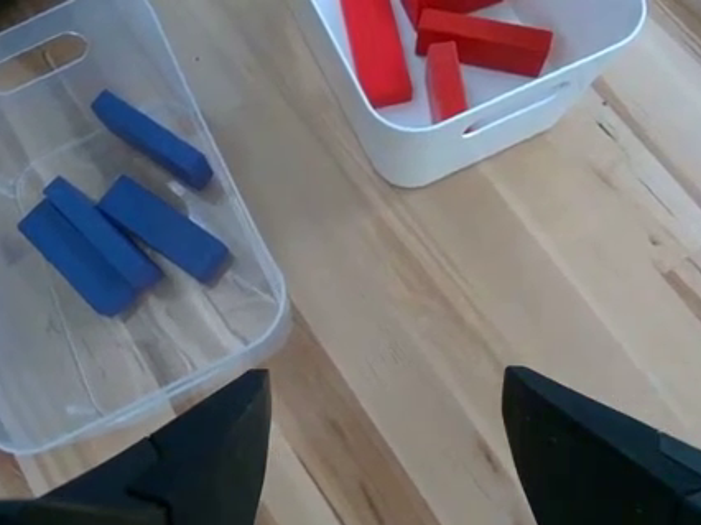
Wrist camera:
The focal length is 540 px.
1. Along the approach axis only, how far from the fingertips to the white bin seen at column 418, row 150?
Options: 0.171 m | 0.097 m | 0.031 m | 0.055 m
0.171 m
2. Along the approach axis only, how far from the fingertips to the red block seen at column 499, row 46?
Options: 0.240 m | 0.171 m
0.240 m
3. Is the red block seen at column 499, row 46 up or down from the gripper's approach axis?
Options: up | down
up
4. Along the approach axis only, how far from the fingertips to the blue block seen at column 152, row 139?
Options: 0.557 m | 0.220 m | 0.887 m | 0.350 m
0.220 m
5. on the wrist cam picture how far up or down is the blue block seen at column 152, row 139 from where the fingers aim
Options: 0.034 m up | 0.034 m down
0.034 m up
